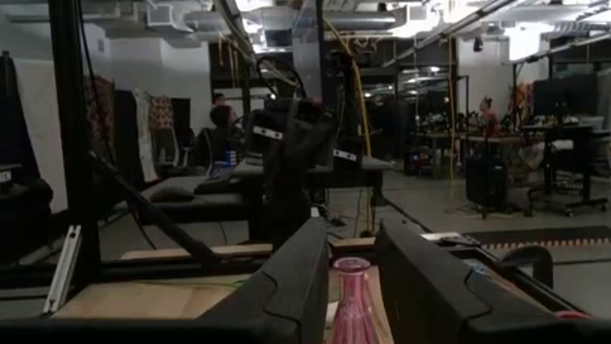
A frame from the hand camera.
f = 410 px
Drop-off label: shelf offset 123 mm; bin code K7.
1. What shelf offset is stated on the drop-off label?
123 mm
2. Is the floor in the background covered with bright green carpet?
No, the floor in the background is grey.
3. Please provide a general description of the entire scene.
The photo shows a dim, open workspace with desks, chairs and equipment beneath exposed ceiling ducts and bright lights. Dark gripper jaws extend over a light wooden surface in the foreground, with a pink glass vessel between them. People are visible in the background.
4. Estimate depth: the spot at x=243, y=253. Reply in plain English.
Its depth is about 0.82 m.
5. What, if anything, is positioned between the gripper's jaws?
A pink, narrow-necked glass vessel.
